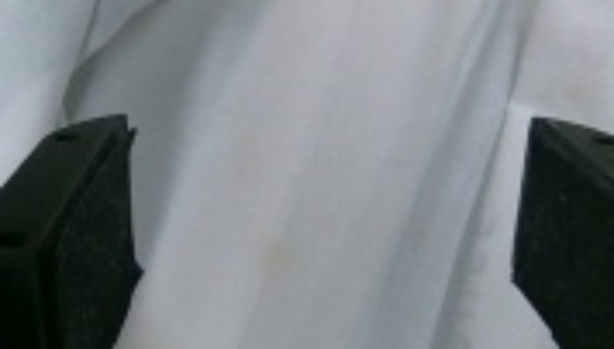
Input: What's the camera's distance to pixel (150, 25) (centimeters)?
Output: about 24.6 centimeters
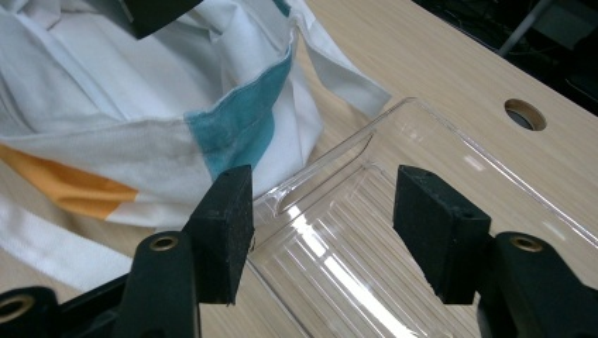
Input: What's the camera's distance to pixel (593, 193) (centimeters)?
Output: about 29.7 centimeters
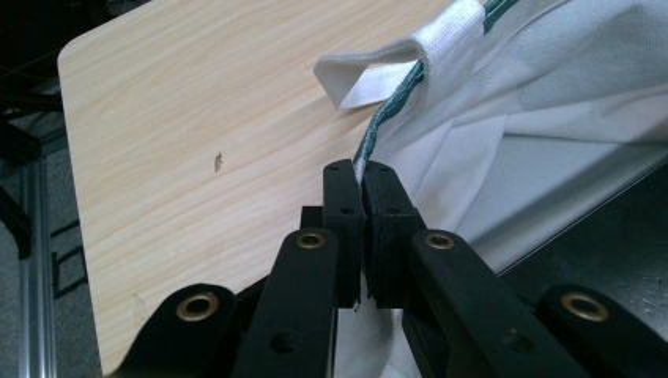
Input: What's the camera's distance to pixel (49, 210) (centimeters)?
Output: about 105.2 centimeters
